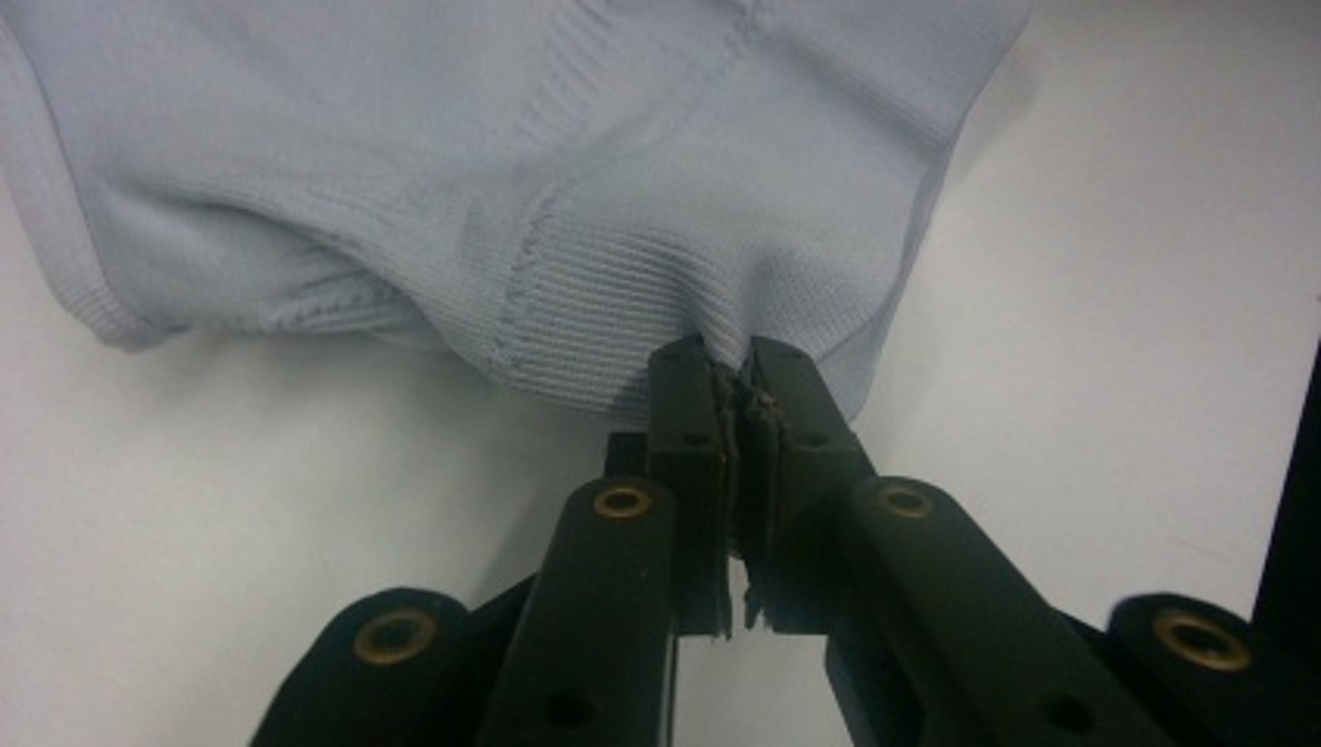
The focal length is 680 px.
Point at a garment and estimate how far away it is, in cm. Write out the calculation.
Location: (537, 185)
Opposite edges: (20, 206), (929, 206)
Size in the image = 929 - 20 = 909 px
Physical size ≈ 17.9 cm
Distance from the camera = focal length * physical size / size in the image = 680 * 17.9 / 909 = 13.4 cm
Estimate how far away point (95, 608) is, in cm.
14.4
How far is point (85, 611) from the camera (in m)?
0.144
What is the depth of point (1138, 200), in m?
0.171
